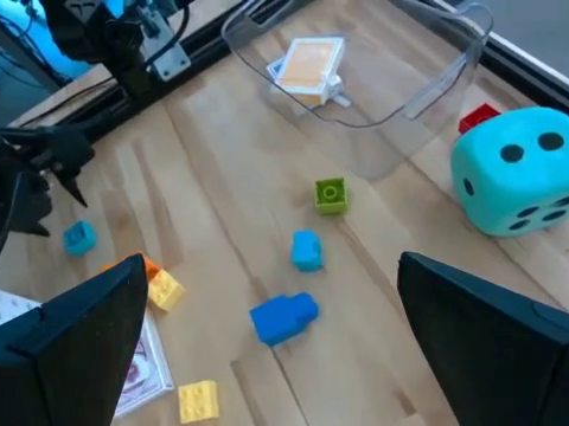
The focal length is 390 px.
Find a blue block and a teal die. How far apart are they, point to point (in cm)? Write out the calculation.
Blue block: at (283, 315), depth ~ 35.1 cm
Teal die: at (525, 159), depth ~ 29.2 cm
Offset across the image ~ 22.5 cm
Depth offset = 35.1 - 29.2 = 5.9 cm
Straight-line distance = sqrt(offset across the image**2 + depth offset**2) = sqrt(22.5**2 + 5.9**2) = 23.3 cm
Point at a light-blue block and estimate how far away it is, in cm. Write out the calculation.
Location: (307, 253)
Edges: (303, 229), (309, 272)
Size in the image = sqrt((309 - 303)**2 + (272 - 229)**2) = 43 px
Physical size ~ 4.2 cm
Distance from the camera = focal length * physical size / size in the image = 390 * 4.2 / 43 = 38.1 cm
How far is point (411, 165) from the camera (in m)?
0.408
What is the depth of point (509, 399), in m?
0.069
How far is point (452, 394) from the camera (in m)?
0.085
